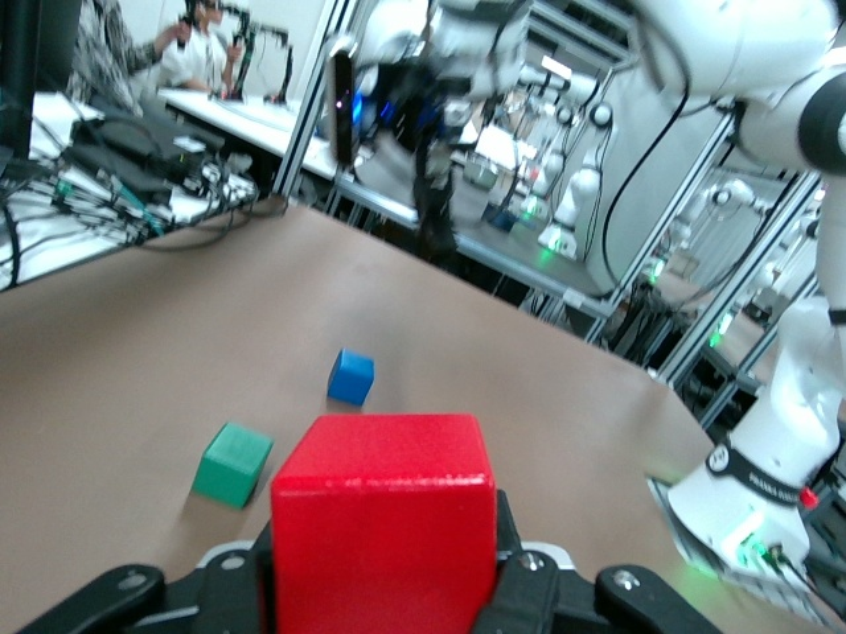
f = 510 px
farther item, the red block vs the blue cube = blue cube
the blue cube measured width (cm) = 5.6
spatial distance the blue cube at 353,373 to the red block at 384,501 (cm) = 57.2
